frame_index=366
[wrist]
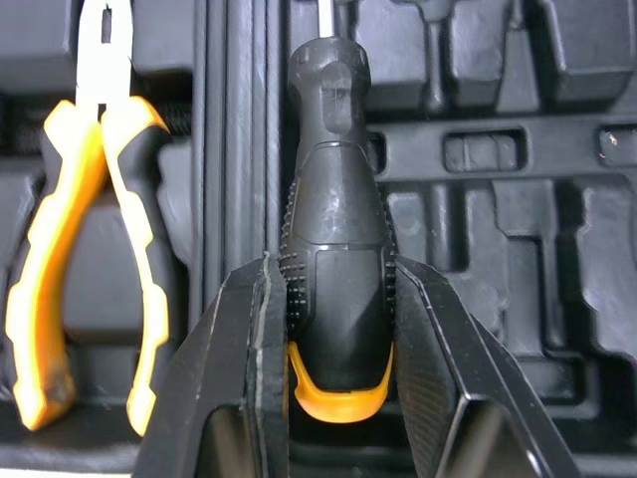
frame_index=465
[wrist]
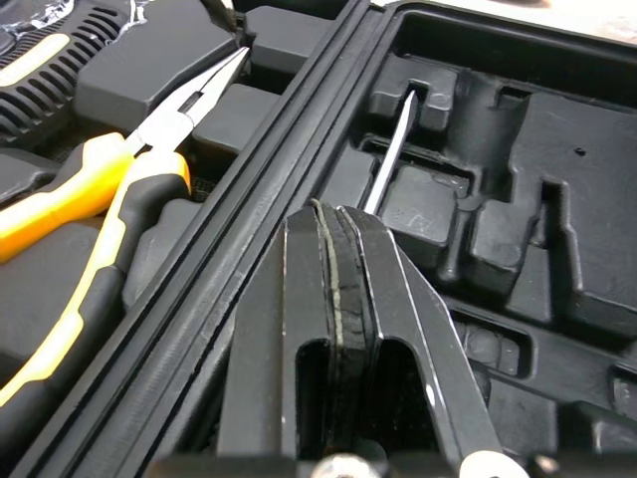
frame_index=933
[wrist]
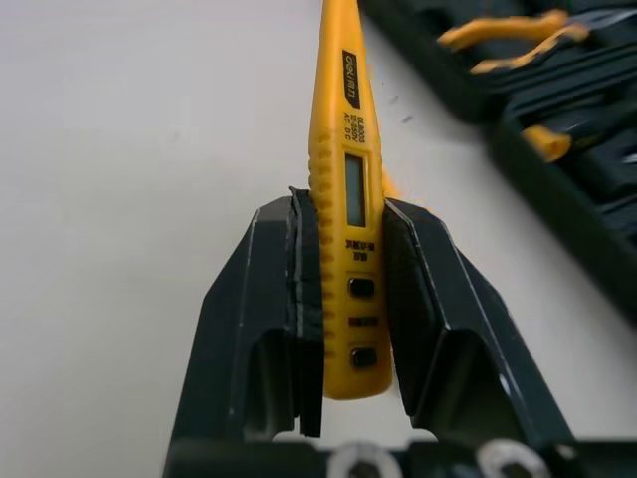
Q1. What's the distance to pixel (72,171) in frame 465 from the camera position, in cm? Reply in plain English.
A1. Approximately 11.5 centimetres.

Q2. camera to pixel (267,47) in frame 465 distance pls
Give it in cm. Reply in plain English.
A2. It's about 14.9 centimetres away.

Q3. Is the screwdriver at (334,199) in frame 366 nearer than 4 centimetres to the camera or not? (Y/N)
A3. N

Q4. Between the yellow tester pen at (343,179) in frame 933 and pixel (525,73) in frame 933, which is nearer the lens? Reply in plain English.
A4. The closer one is the yellow tester pen at (343,179) in frame 933.

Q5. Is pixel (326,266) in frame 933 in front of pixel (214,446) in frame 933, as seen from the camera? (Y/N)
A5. N

